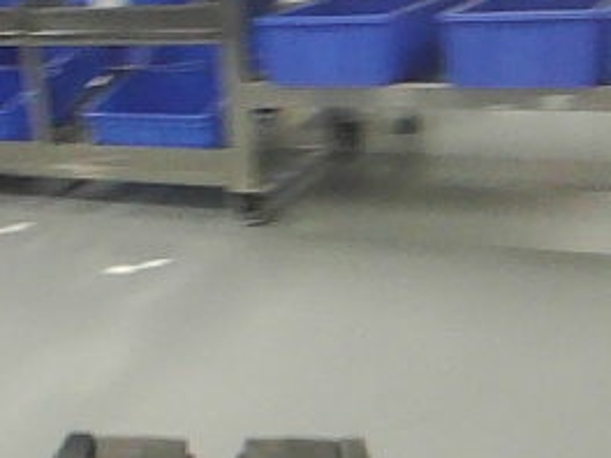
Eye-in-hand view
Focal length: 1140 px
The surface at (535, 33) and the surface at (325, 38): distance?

1.6 feet

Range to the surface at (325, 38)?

8.9 feet

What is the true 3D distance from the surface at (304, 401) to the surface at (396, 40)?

3.2 feet

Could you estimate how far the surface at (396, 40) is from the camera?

8.8 feet

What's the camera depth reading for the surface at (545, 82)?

8.4 feet

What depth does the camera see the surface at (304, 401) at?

6.9 feet

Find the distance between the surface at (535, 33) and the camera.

8.3 feet

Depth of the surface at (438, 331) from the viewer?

7.7 feet

